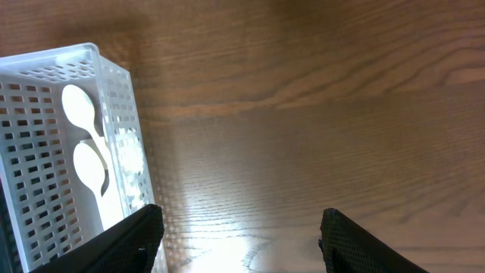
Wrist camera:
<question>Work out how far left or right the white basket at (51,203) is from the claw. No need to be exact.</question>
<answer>23 cm to the left.</answer>
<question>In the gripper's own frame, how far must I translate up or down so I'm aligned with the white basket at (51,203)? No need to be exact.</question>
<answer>13 cm down.</answer>
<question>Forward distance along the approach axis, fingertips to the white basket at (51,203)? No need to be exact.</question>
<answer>Roughly 16 cm.</answer>
